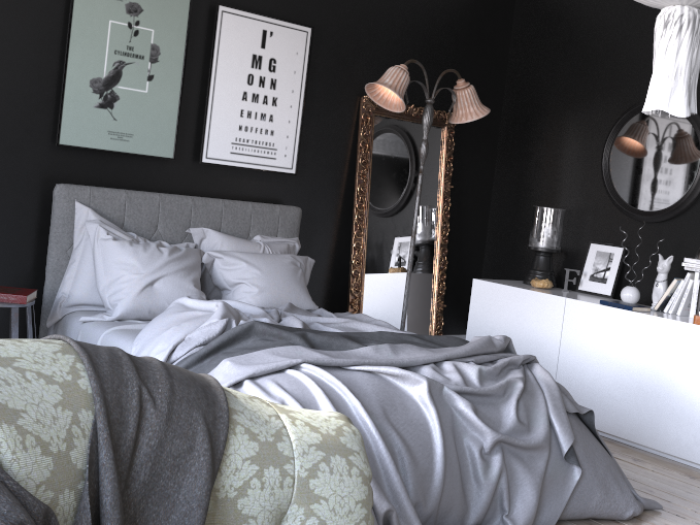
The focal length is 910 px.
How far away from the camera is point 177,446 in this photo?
1.68 metres

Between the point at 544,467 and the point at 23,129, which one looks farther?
the point at 23,129

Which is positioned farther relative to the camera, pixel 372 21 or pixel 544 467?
pixel 372 21

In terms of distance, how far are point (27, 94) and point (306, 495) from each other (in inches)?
167

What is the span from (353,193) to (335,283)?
2.30 ft

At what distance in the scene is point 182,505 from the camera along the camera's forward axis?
64.6 inches

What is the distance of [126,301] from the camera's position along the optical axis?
5.15 metres

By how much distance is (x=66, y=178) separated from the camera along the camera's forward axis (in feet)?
18.5

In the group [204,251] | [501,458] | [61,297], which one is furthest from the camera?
[204,251]

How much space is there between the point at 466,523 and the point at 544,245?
11.5 feet

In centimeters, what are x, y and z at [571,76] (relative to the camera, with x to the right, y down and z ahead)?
(179, -150, 730)

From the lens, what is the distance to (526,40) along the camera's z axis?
25.2ft

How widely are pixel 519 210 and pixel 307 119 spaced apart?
83.0 inches

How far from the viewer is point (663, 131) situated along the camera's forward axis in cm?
658

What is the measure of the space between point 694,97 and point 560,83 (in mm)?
4335

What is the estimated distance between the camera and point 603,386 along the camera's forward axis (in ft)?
20.3

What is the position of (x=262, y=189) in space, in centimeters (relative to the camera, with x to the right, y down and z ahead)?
(-62, -52, 651)

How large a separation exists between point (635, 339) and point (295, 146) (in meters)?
2.70

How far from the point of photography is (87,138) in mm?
5637

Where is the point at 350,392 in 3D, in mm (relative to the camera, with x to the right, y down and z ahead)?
(1, 535, 3793)

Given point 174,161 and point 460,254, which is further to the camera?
point 460,254

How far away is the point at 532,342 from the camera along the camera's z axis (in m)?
6.67

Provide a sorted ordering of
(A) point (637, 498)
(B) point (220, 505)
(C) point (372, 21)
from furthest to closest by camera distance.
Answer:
1. (C) point (372, 21)
2. (A) point (637, 498)
3. (B) point (220, 505)
